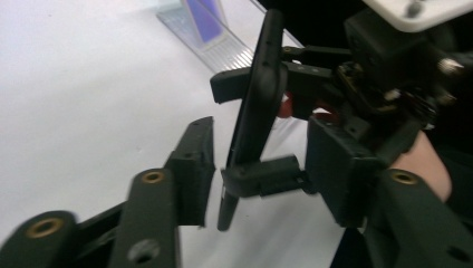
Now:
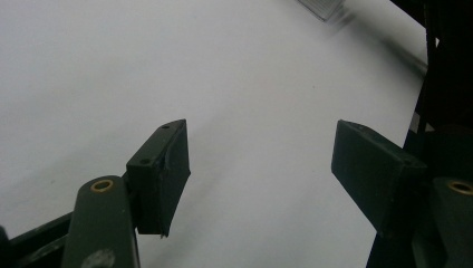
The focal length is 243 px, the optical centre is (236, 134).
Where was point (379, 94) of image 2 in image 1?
[315, 209]
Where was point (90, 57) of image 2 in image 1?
[19, 222]
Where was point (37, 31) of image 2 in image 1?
out of view
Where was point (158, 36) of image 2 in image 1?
[96, 181]
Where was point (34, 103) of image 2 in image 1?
out of view
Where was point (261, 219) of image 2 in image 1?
out of view
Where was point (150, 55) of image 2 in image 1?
[83, 207]
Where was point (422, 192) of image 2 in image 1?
on the gripper
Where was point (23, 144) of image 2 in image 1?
out of view
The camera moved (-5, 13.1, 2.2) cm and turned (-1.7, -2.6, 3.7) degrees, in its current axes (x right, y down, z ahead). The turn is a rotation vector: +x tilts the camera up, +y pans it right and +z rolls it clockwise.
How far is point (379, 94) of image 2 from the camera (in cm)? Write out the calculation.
Match in image 1: (315, 209)
Lens distortion: small
With the camera's turn undone = (315, 209) rotated by (1.7, 2.6, -3.7) degrees = (331, 197)
Parallax in y = 197 - 94 = 103 px
Pixels from centre = 197 - 134 = 63 px
Depth = (focal length * move down - pixels from centre * move ahead) / parallax = (243 * 13.1 - 63 * 2.2) / 103 = (3183.3 - 138.6) / 103 = 3044.7 / 103 = 29.6 cm
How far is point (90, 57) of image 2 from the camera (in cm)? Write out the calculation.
Match in image 1: (19, 222)
Lens distortion: small
With the camera's turn undone = (19, 222) rotated by (1.7, 2.6, -3.7) degrees = (46, 224)
Parallax in y = 224 - 57 = 167 px
Pixels from centre = 224 - 134 = 90 px
Depth = (focal length * move down - pixels from centre * move ahead) / parallax = (243 * 13.1 - 90 * 2.2) / 167 = (3183.3 - 198) / 167 = 2985.3 / 167 = 17.9 cm
